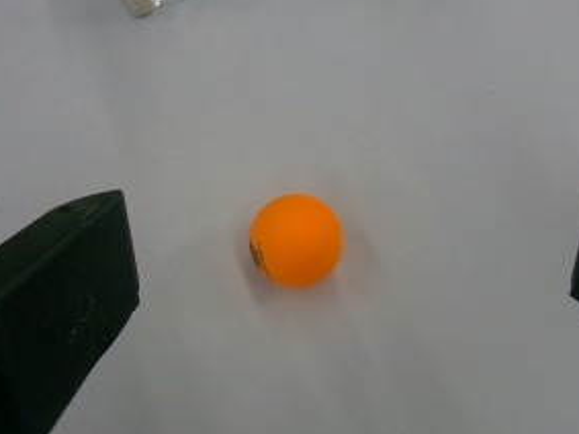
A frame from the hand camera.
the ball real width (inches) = 1.5
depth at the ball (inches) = 6.9
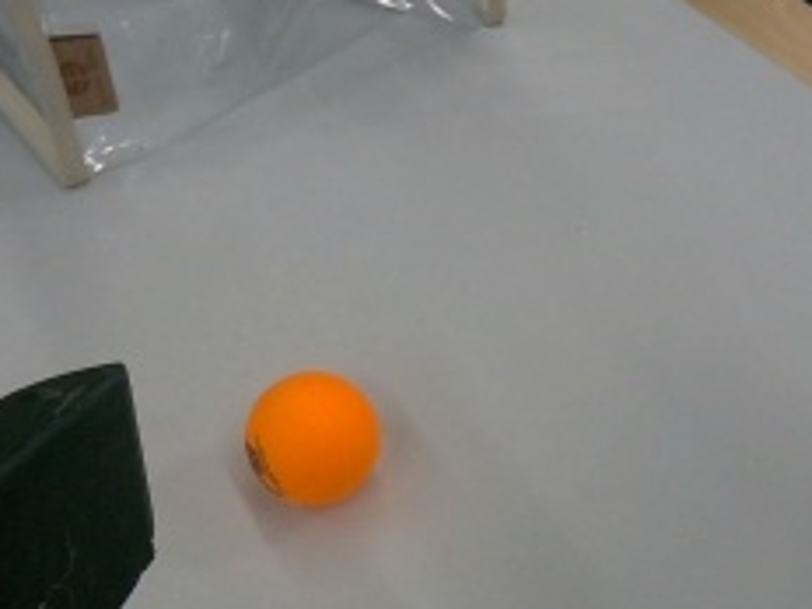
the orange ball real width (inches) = 1.5
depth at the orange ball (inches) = 8.5
